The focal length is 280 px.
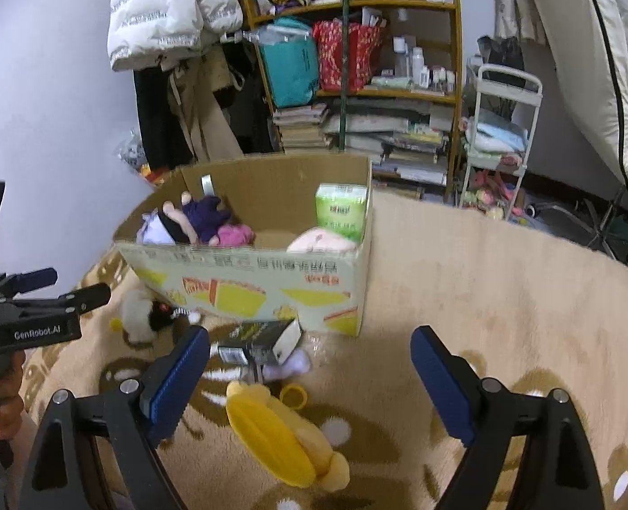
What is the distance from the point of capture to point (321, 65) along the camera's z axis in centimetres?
77.6

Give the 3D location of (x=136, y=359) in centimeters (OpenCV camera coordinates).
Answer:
(-20.6, 12.3, 25.6)

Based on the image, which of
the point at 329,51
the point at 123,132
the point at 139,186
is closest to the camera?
the point at 329,51

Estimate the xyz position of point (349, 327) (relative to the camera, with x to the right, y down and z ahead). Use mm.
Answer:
(32, 64, 237)

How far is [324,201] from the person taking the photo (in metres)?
0.280

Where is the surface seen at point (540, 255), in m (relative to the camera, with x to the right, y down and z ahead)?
(0.304, 0.002, 0.278)

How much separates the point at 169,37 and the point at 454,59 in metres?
0.959

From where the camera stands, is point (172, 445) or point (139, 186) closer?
point (172, 445)

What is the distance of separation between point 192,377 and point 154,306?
22.0 centimetres

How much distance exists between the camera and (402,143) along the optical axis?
2.973 ft

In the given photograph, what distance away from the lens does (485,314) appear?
0.244 m

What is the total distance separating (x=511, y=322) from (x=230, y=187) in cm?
36.3

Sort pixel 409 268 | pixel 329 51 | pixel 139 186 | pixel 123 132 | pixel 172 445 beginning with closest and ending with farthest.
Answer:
pixel 172 445 < pixel 409 268 < pixel 329 51 < pixel 123 132 < pixel 139 186

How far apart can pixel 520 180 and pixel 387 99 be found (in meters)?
0.524

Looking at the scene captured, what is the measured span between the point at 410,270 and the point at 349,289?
0.438ft

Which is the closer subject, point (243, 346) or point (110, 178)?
point (243, 346)

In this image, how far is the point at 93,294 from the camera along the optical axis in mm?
162

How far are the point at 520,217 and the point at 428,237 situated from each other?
2.902 feet

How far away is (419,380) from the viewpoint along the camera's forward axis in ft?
0.709

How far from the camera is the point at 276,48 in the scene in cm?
69.9

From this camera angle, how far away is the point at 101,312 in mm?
313

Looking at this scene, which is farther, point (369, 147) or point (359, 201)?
point (369, 147)

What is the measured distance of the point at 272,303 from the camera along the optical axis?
234 mm
